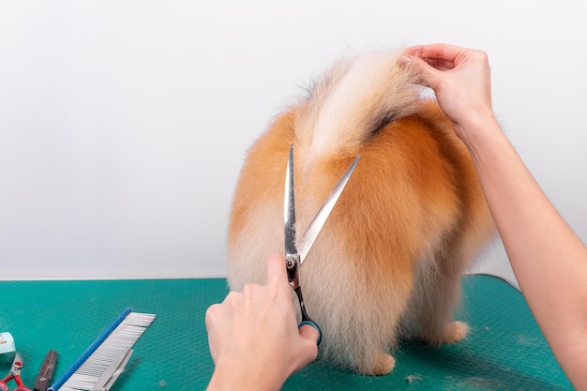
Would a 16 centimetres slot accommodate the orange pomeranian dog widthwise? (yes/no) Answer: No
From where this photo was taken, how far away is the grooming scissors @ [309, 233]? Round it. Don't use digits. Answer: Seventy-four centimetres
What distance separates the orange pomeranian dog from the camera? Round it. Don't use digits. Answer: Eighty-two centimetres
